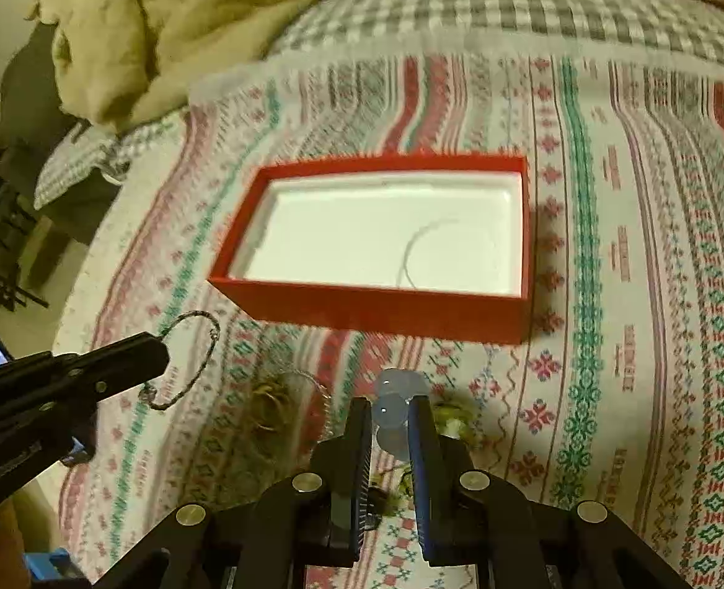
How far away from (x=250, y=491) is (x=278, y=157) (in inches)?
10.91

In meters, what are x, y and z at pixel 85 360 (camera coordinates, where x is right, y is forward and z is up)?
(-0.126, 0.139, -0.028)

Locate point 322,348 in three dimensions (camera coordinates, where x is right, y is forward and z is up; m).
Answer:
(-0.025, 0.235, -0.033)

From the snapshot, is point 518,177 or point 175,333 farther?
point 175,333

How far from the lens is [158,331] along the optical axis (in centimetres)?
29.4

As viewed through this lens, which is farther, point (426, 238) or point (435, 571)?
point (426, 238)

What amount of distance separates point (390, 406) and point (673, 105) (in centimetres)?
36.2

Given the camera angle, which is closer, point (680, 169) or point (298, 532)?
point (298, 532)

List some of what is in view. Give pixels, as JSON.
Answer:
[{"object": "beige blanket", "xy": [154, 11]}, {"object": "thin silver bead bracelet", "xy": [189, 365]}]

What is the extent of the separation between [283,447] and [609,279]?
223 millimetres

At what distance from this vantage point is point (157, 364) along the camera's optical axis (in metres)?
0.16

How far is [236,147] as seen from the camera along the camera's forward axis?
15.36 inches

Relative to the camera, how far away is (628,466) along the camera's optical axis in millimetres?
146

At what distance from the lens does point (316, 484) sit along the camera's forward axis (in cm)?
7.2

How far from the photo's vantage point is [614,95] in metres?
0.26

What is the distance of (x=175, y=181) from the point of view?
16.77 inches

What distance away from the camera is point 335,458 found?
83 mm
